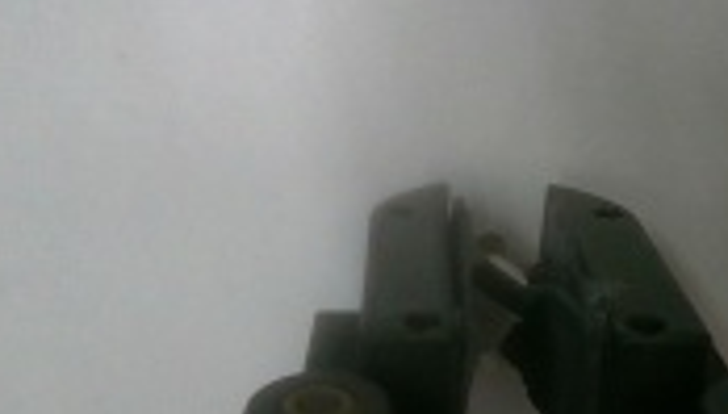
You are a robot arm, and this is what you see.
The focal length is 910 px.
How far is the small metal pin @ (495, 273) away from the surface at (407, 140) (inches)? I'd say 1.1 inches.
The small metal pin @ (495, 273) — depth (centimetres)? That's 9.5 centimetres.
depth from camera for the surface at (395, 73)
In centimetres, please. The camera is 11.7 centimetres from the surface at (395, 73).
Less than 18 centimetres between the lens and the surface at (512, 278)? yes
